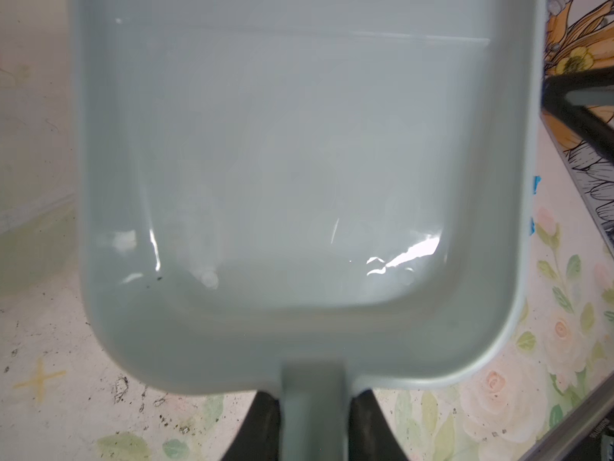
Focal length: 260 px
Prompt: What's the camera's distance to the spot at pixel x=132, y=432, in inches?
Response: 9.1 in.

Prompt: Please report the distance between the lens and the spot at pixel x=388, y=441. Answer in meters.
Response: 0.068 m.

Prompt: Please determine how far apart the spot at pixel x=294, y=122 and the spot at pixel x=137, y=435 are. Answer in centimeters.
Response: 28.7 cm.

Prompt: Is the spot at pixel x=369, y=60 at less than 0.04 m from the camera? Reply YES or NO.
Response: NO.

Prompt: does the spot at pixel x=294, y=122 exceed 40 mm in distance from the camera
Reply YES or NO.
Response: YES.

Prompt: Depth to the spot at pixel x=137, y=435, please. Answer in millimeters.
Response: 232 mm.

